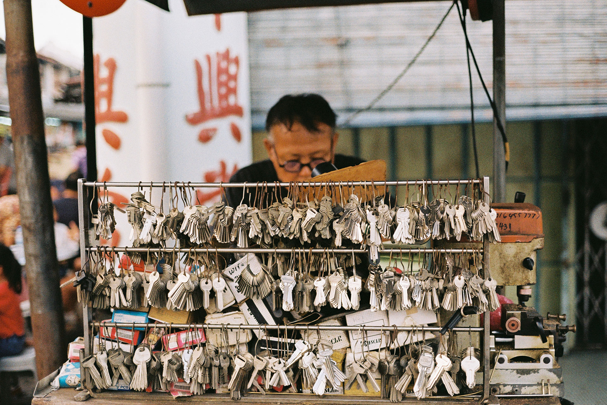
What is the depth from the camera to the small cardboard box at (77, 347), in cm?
214.5
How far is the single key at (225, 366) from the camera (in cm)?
193.2
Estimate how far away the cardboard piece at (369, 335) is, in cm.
193.1
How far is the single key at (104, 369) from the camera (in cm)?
196.6
